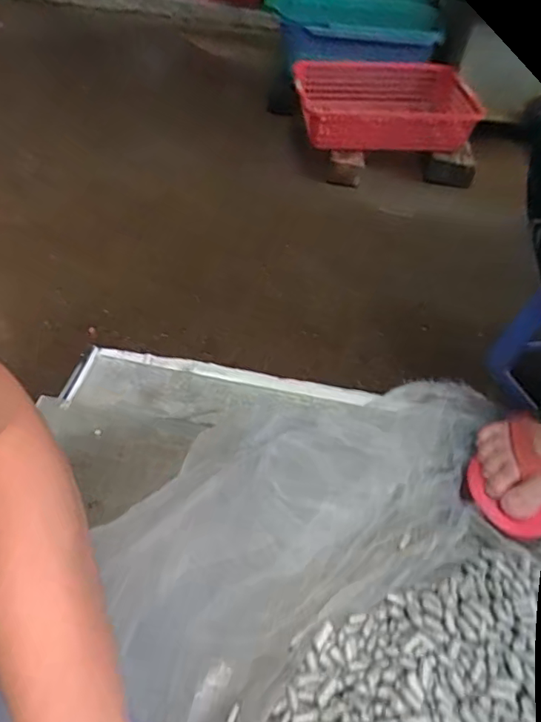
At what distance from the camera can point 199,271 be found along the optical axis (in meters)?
1.083

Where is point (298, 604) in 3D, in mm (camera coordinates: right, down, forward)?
(22, 195, 435)

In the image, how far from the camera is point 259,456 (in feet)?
1.656

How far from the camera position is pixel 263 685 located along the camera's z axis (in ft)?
1.329

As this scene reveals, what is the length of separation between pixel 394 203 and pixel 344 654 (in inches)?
44.78

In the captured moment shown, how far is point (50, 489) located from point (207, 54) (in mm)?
2280

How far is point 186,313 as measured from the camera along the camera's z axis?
1107mm

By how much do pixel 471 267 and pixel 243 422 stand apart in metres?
0.688

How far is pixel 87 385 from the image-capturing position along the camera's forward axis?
0.601 metres

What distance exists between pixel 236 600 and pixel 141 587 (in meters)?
0.074

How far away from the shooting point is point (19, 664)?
240 millimetres

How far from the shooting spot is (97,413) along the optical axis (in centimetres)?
57.2

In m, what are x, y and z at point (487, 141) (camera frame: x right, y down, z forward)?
(0.551, -0.559, 1.383)

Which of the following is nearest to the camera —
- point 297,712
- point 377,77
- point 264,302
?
point 297,712

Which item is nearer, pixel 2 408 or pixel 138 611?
pixel 2 408

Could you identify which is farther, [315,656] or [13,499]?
[315,656]

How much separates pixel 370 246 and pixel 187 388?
63.7cm

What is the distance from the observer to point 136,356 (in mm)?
641

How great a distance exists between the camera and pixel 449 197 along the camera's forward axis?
4.401 ft

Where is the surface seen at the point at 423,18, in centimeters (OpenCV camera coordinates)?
(44.6, -100.0, 158.6)

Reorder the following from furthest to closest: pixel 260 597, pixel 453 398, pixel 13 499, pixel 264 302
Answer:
pixel 264 302, pixel 453 398, pixel 260 597, pixel 13 499

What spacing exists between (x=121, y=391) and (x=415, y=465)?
1.061 ft

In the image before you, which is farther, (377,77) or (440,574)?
(377,77)
